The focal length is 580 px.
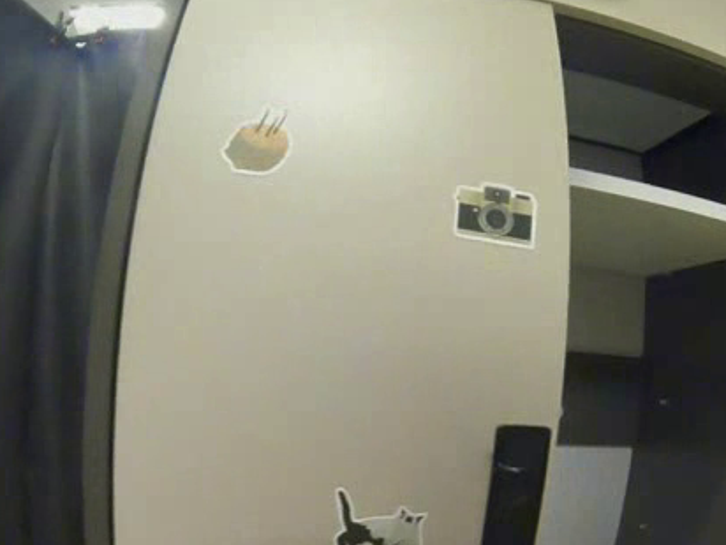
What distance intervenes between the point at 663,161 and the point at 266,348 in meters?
0.555

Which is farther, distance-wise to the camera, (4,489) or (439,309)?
(4,489)

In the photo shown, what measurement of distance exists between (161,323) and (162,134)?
0.125 meters

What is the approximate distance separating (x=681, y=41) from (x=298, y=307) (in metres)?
0.391

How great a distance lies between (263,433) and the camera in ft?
0.915

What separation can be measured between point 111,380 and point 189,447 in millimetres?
59

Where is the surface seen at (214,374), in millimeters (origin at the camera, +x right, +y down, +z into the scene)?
(-78, 59, 282)

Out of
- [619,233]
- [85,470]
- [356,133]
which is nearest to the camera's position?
[85,470]

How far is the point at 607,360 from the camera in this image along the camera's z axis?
24.17 inches

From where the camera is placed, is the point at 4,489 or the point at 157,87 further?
the point at 4,489

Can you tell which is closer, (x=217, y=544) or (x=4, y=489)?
(x=217, y=544)

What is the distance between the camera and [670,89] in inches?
17.58

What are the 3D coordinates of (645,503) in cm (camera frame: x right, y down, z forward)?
(33.1, 28.2, 53.6)

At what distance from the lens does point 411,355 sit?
0.295 m

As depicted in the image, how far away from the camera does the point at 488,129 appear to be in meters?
0.327

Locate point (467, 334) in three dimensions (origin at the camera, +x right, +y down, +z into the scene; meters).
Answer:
(0.057, 0.037, 0.300)

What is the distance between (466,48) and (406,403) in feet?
0.835

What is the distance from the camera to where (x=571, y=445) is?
1.946 ft

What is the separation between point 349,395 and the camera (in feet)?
0.942

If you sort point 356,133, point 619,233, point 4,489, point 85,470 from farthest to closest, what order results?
point 4,489 > point 619,233 > point 356,133 > point 85,470

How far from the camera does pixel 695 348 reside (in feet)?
1.679

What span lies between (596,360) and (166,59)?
0.558 m

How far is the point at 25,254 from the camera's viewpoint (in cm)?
86.3
